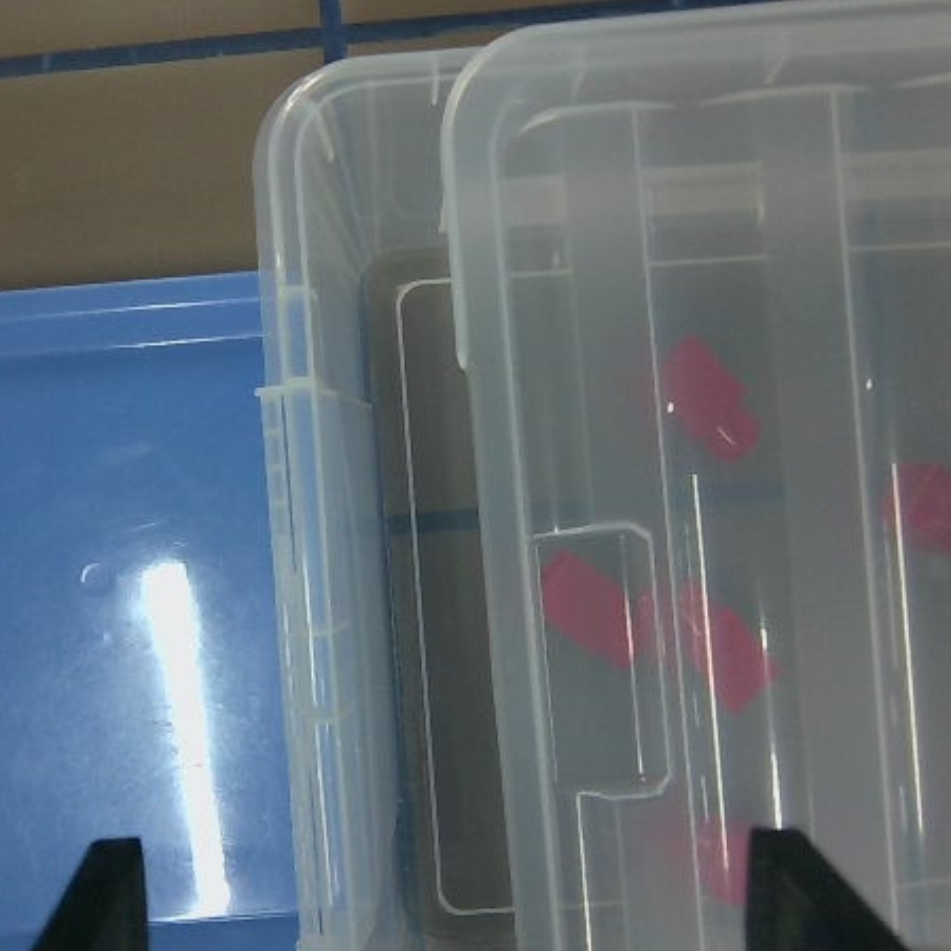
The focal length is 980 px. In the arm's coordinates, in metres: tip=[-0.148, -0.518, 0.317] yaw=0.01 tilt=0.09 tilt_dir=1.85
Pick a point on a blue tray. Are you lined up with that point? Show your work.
Blue tray: pixel (30, 507)
Spot straight below the gripper: (405, 605)
Error right in the picture ≈ -0.184 m
Error up in the picture ≈ 0.049 m
Picture right, in the arm's axes = (cos(yaw), sin(yaw)) = (cos(0.01), sin(0.01)) = (1.000, 0.010)
Picture up, in the arm's axes = (-sin(yaw), cos(yaw)) = (-0.010, 1.000)
Move = error right × picture right + error up × picture up = -0.184 × (1.000, 0.010) + 0.049 × (-0.010, 1.000) = (-0.184, 0.047) m
Target = tip + move = (-0.148, -0.518) + (-0.184, 0.047) = (-0.332, -0.471) m
Length of the move = √((-0.184)² + 0.047²) = 0.190 m
Lined up (within 0.02 m)? 0.190 ≥ 0.02, so no
